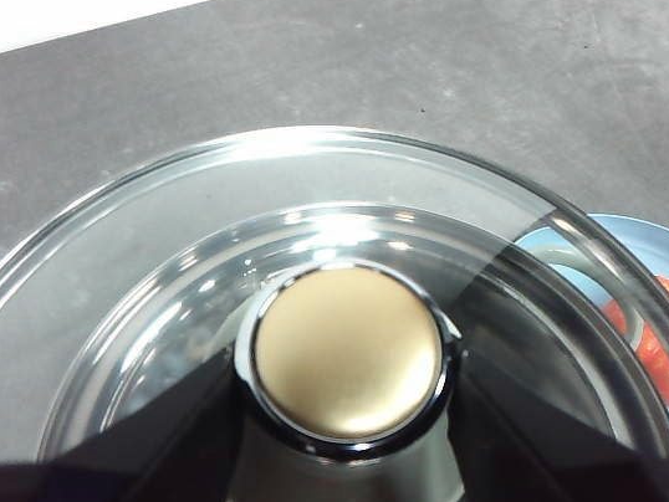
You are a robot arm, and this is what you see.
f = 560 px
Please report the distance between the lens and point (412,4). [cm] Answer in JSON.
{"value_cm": 68.5}
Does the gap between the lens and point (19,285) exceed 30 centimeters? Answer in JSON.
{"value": false}
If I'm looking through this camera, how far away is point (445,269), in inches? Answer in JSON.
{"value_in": 6.8}
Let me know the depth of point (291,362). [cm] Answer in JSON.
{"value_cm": 10.4}
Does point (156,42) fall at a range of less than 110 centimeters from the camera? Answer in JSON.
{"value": true}
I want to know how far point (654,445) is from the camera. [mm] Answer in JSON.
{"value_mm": 144}
